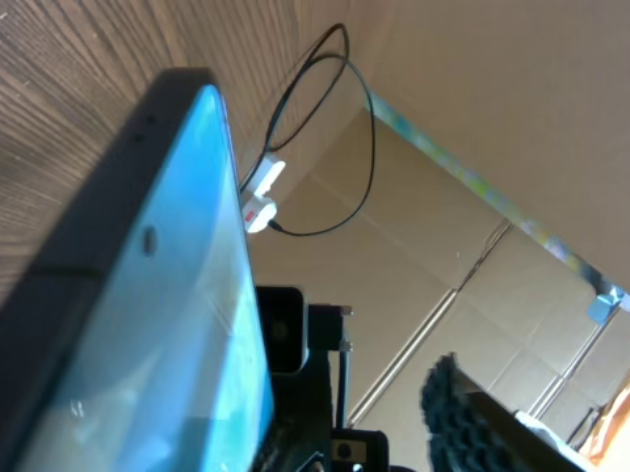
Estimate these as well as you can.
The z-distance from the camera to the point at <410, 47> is 75.7 centimeters.
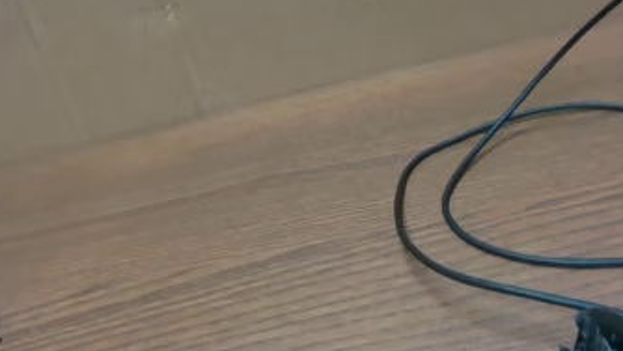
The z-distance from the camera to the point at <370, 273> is 37.9 centimeters.
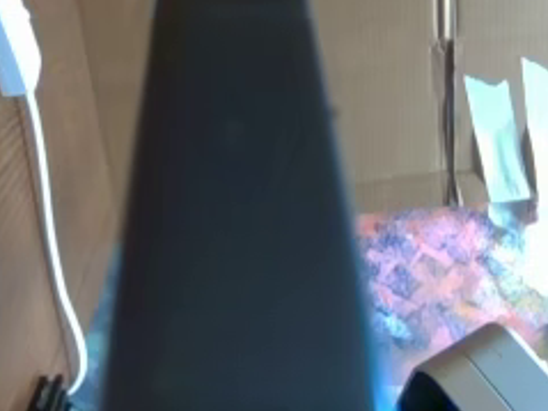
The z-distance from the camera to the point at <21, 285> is 57.7 centimeters.
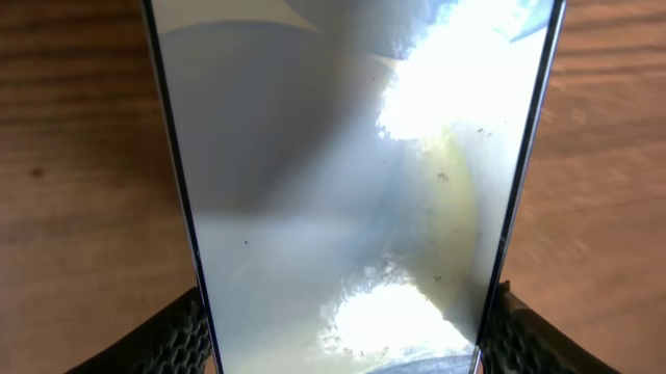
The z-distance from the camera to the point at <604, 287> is 17.2 centimeters.
